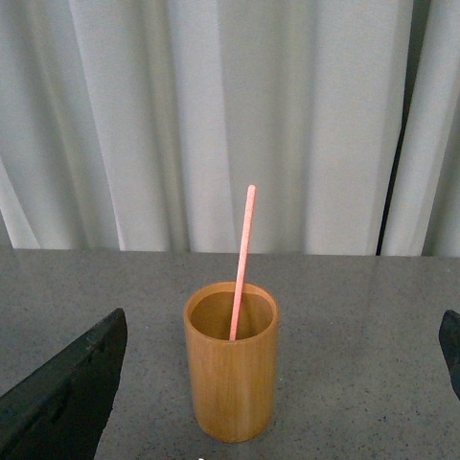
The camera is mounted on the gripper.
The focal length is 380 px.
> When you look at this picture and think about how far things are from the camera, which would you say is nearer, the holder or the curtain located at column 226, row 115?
holder
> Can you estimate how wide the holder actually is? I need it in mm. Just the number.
74
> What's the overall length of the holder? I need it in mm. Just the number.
147
